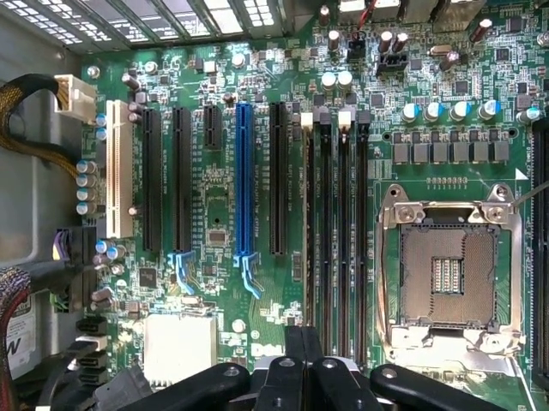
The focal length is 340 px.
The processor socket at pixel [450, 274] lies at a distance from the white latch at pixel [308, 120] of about 0.118 m.
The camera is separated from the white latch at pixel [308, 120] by 0.185 m.
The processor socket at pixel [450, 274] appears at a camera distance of 0.190 m.
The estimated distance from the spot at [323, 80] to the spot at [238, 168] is 0.071 m.
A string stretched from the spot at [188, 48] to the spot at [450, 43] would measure 0.158 m.
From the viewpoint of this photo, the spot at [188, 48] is 0.216 m away.
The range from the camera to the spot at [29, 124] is 0.197 m.
